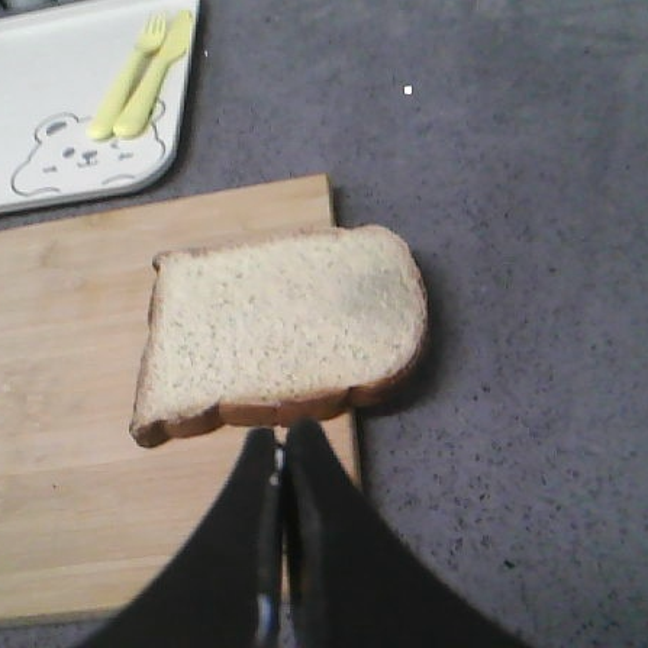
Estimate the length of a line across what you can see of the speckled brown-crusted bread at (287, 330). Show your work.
Physical span ~ 13.6 cm
Edges: (145, 351), (425, 310)
Apparent span = sqrt((425 - 145)**2 + (351 - 310)**2) = 283 px
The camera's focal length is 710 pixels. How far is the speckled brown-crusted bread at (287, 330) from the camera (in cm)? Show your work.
Distance = focal length * physical span / apparent span = 710 * 13.6 / 283 = 34.1 cm
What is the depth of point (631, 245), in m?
0.36
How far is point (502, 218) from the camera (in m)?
0.39
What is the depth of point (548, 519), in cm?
28.8
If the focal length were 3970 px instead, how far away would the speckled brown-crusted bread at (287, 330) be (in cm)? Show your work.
Distance = focal length * physical span / apparent span = 3970 * 13.6 / 283 = 190.8 cm
